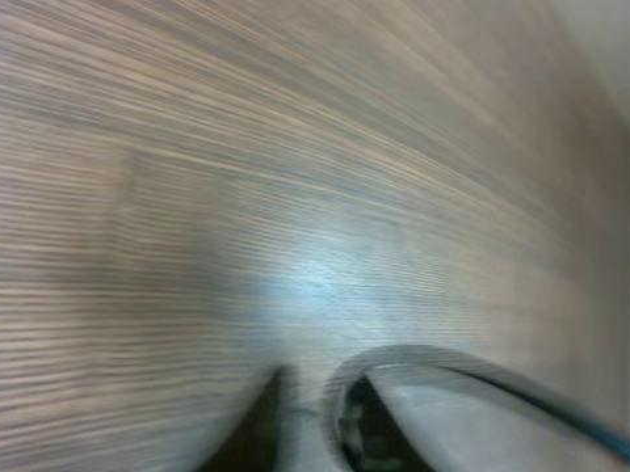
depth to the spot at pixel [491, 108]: 36 cm
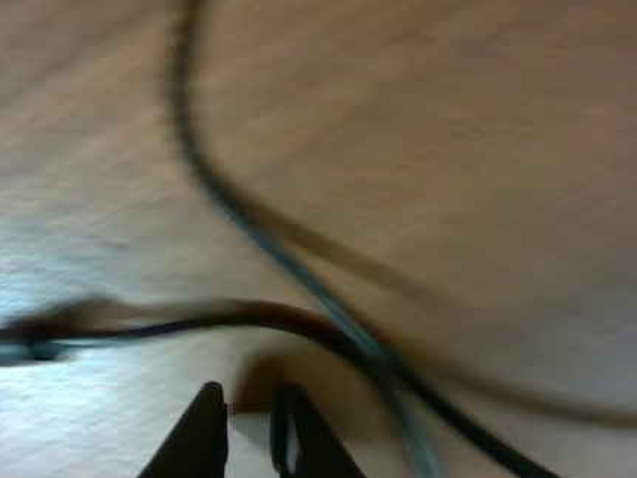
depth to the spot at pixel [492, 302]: 10 cm
